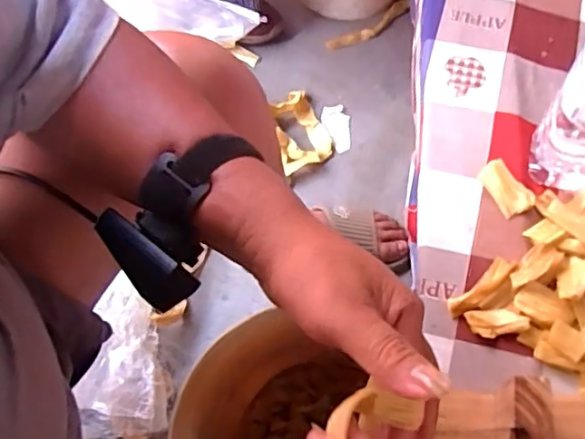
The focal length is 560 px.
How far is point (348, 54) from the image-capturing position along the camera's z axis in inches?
41.76

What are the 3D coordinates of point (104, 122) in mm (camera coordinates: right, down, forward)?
(-106, -56, 348)

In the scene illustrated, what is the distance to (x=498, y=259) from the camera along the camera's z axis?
18.46 inches

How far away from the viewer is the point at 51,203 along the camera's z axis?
1.430 feet

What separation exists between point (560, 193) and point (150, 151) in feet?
1.190

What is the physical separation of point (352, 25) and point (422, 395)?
93.3 centimetres

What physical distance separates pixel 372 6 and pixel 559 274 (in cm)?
74.7

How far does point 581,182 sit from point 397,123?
1.658ft

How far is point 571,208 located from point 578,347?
0.439 feet

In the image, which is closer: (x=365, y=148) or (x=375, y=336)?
(x=375, y=336)

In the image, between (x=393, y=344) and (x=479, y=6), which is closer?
(x=393, y=344)

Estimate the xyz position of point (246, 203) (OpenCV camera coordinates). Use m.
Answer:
(-0.024, -0.009, 0.321)

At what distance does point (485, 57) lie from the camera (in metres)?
0.563

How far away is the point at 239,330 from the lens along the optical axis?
60.1cm

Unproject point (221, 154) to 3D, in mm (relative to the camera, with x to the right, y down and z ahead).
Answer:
(-40, -38, 343)

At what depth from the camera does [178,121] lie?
1.147ft

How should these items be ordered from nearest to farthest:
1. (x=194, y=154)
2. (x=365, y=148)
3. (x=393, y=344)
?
1. (x=393, y=344)
2. (x=194, y=154)
3. (x=365, y=148)

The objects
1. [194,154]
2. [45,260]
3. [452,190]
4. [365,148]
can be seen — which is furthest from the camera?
[365,148]

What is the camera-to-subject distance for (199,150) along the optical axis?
343mm

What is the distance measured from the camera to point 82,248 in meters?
0.451

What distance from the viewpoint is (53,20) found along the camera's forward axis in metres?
0.355

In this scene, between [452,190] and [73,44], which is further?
[452,190]

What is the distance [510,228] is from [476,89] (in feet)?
0.507
